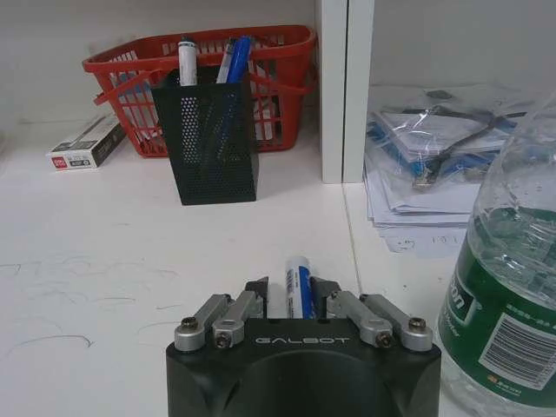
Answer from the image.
what is distance of the red basket at (261,61) to the camera
(Unit: meters) Answer: About 0.334 metres
Which one is less deep in the scene, the point at (532,314) or the blue-and-white pen at (299,280)? Answer: The point at (532,314)
What depth does the camera see the green label at (504,303) at? (Unit: meters) Answer: About 0.121 metres
Estimate depth: the point at (415,184). (Unit: meters) Answer: About 0.288 metres
Along the viewing direction, how far away is the point at (301,288)? (Unit: meters) Answer: About 0.207 metres
